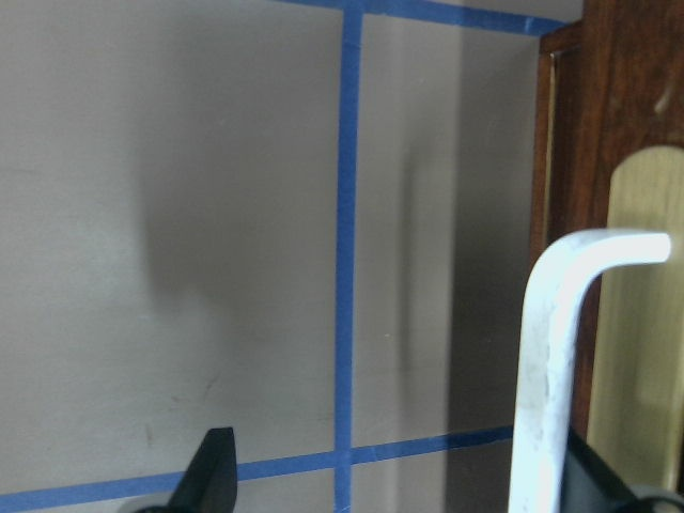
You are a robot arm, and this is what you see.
(1) Which ways, and how much each, should the gripper shift so its fingertips land on the small metal handle at column 540, row 364? Reply in plain English.
Solution: Move the gripper 3.9cm right, 3.3cm up and 2.7cm back.
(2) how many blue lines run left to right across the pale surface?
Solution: two lines
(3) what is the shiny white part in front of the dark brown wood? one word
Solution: handle
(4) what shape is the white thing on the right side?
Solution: it's a long bar that bends sharply near the top, like a hook.
